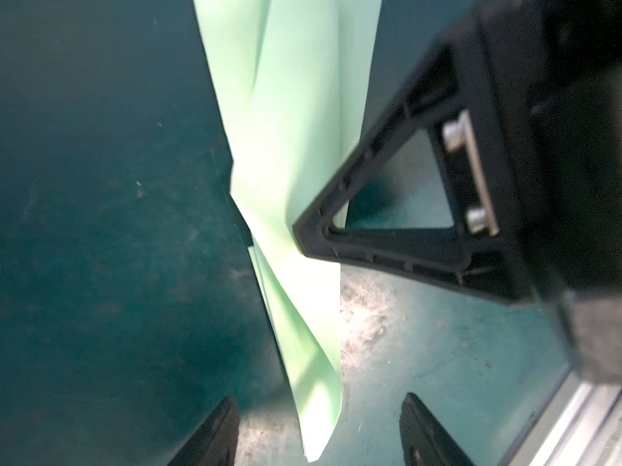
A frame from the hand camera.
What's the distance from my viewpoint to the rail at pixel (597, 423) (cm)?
18.4
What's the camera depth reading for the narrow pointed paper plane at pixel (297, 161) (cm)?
12.2
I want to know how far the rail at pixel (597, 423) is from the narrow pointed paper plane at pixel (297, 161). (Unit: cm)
28.5
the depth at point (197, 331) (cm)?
10.8
